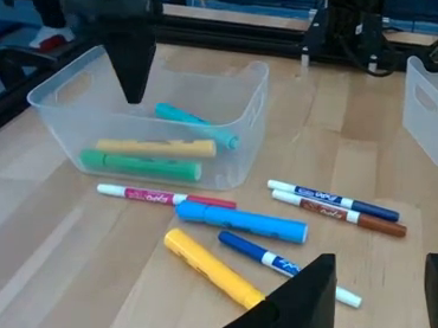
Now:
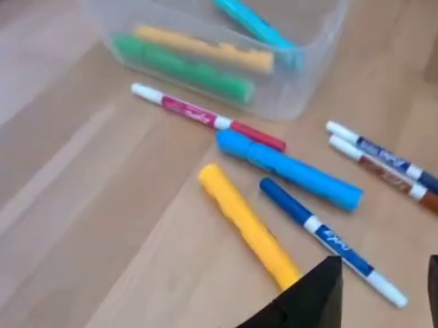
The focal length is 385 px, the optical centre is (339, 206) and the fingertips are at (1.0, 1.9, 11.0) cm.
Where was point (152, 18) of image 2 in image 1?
[108, 133]
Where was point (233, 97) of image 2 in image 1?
[186, 179]
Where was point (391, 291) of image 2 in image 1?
[344, 295]
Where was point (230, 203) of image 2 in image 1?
[195, 255]
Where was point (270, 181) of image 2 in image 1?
[227, 233]
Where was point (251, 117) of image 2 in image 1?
[203, 191]
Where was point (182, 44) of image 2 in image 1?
[137, 147]
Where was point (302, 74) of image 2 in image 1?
[240, 150]
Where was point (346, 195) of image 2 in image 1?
[293, 230]
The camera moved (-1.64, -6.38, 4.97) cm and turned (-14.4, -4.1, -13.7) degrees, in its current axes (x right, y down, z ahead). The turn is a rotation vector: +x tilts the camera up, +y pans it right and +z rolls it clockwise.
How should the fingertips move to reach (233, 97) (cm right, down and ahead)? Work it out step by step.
Same point in image 1: (186, 179)
Lens distortion: small
With the camera's turn undone = (186, 179) rotated by (14.4, 4.1, 13.7) degrees = (231, 46)
Disparity in y = 46 - 97 = -51 px
Pixels from centre = 46 - 206 = -160 px
Depth = (focal length * move down - pixels from centre * move ahead) / disparity = (385 * (-6.38) - (-160) * 4.97) / (-51) = (-2456.3 - (-795.2)) / (-51) = -1661.1 / (-51) = 32.6 cm
Right of the camera = (x - centre x) * depth / focal length = (233 - 339) * 32.6 / 385 = -9.0 cm
Down from the camera = (y - centre y) * depth / focal length = (97 - 206) * 32.6 / 385 = -9.2 cm
Offset = (right, down, depth) - fingertips = (-9.0, -9.2, 32.6) - (1.0, 1.9, 11.0) = (-10.0, -11.1, 21.6) cm
Would the fingertips close on that exact spot? no
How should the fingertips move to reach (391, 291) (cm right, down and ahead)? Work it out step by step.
Same point in image 1: (344, 295)
Lens distortion: small
With the camera's turn undone = (344, 295) rotated by (14.4, 4.1, 13.7) degrees = (362, 200)
Disparity in y = 200 - 291 = -91 px
Pixels from centre = 200 - 206 = -6 px
Depth = (focal length * move down - pixels from centre * move ahead) / disparity = (385 * (-6.38) - (-6) * 4.97) / (-91) = (-2456.3 - (-29.82)) / (-91) = -2426.48 / (-91) = 26.7 cm
Right of the camera = (x - centre x) * depth / focal length = (391 - 339) * 26.7 / 385 = 3.6 cm
Down from the camera = (y - centre y) * depth / focal length = (291 - 206) * 26.7 / 385 = 5.9 cm
Offset = (right, down, depth) - fingertips = (3.6, 5.9, 26.7) - (1.0, 1.9, 11.0) = (2.6, 4.0, 15.7) cm
Would the fingertips close on that exact spot? no
